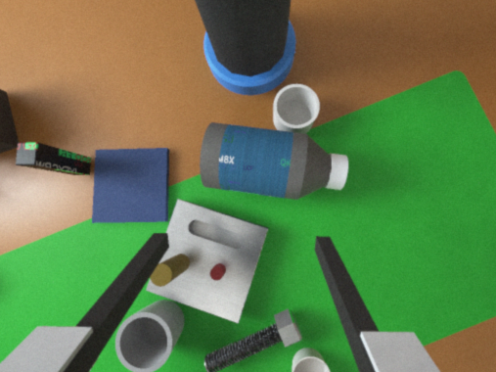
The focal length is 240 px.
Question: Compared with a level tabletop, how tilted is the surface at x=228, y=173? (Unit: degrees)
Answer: 37

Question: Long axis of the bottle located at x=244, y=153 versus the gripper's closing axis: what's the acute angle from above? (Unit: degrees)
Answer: 7

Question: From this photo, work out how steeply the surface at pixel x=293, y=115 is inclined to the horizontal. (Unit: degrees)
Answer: 0

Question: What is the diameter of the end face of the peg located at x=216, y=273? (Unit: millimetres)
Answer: 12

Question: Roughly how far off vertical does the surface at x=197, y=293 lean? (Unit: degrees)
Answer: 90

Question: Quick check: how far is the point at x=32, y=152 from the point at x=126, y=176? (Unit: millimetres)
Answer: 69

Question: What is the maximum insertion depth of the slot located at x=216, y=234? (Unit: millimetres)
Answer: 11

